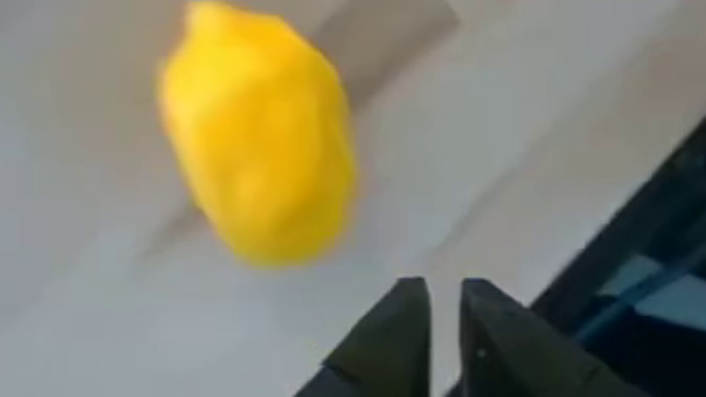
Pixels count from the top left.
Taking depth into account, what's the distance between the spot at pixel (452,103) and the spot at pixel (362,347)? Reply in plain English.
That's roughly 15.2 centimetres.

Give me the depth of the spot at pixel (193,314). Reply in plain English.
Roughly 21.3 centimetres from the viewpoint.

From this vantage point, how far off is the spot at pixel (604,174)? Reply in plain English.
About 25.0 centimetres from the camera.

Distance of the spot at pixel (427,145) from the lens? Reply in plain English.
Estimated at 22.1 centimetres.

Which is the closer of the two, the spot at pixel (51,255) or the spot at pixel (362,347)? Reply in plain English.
The spot at pixel (362,347) is closer.

